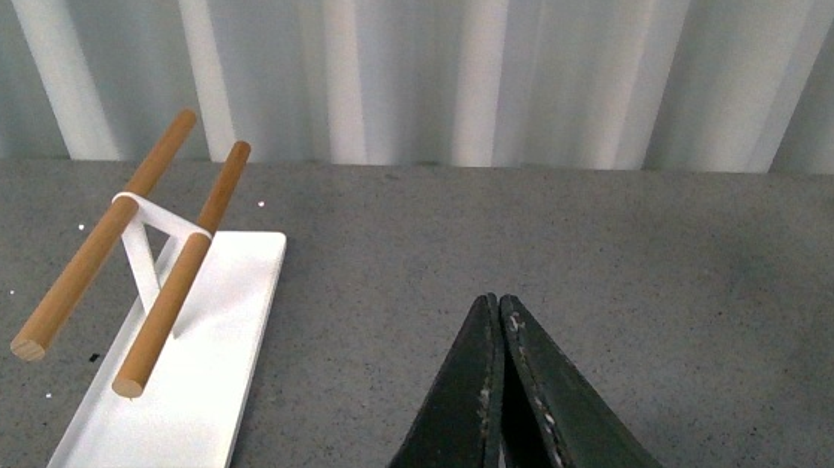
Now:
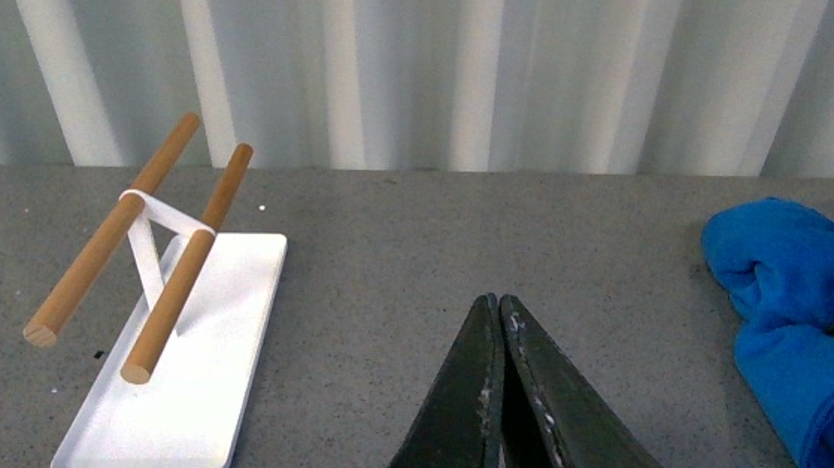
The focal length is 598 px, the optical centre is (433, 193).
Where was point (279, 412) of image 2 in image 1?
[278, 418]
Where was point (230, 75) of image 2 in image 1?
[228, 69]
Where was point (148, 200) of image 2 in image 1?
[142, 203]
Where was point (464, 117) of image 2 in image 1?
[468, 112]
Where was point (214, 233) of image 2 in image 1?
[210, 235]
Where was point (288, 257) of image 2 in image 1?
[287, 255]
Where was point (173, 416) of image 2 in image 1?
[170, 423]
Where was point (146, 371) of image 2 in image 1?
[139, 385]
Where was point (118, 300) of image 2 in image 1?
[114, 301]
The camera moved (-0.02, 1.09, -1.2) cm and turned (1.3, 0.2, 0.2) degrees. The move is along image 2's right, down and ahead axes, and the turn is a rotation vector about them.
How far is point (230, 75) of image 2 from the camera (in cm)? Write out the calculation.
In image 1: (228, 69)
Lens distortion: small
Without the rotation = (228, 69) rotated by (-1.3, -0.2, -0.2) degrees = (226, 84)
Disparity in y = 84 − 75 = 9 px, too small to triangulate
Depth by eye ≈ 61.6 cm
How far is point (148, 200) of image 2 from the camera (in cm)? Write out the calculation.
In image 1: (142, 203)
Lens distortion: small
Without the rotation = (142, 203) rotated by (-1.3, -0.2, -0.2) degrees = (139, 218)
Disparity in y = 218 − 200 = 18 px
Pixels from centre = 218 − 193 = 25 px
Depth = (focal length × move down − pixels from centre × move ahead) / disparity = (598 × 1.09 − 25 × (-1.2)) / 18 = (651.82 − (-30)) / 18 = 681.82 / 18 = 37.9 cm
